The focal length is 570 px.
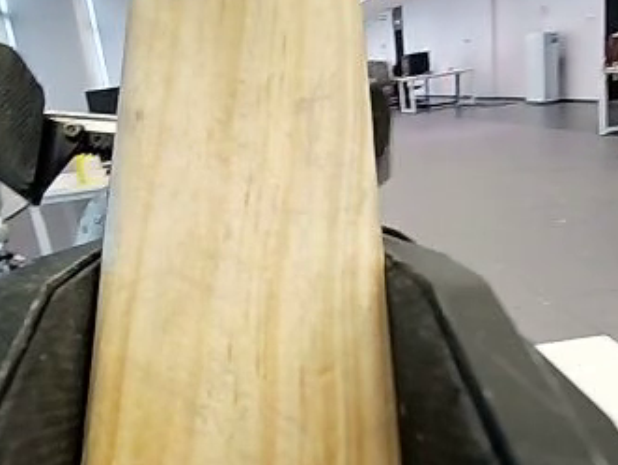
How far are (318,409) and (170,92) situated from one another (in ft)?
0.17

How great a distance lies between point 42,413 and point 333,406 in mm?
36

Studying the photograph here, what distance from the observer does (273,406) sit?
2.93 inches

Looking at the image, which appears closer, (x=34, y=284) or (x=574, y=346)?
(x=34, y=284)

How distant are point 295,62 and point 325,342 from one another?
4.4cm

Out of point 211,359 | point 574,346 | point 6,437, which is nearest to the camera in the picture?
point 6,437

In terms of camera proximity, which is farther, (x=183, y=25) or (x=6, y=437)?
(x=183, y=25)

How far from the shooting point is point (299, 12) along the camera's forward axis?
92 millimetres

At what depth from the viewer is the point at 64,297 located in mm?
73

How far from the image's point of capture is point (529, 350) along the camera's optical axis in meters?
0.07

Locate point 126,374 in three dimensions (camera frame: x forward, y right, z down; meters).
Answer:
(0.074, -0.025, 0.019)

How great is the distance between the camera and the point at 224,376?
0.07m

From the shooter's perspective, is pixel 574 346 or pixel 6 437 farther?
pixel 574 346

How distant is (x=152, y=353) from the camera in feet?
0.25

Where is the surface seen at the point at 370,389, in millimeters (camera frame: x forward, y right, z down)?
(76, 8, 21)

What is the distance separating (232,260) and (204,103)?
0.03m

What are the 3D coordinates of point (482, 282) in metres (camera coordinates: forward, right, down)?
(0.076, 0.022, 0.006)

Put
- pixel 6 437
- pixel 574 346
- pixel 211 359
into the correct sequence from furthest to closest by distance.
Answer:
pixel 574 346, pixel 211 359, pixel 6 437

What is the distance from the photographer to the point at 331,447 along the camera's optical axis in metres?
0.07

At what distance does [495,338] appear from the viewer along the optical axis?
65 mm

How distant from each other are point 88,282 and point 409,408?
0.154 feet

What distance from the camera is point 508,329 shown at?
2.65 inches
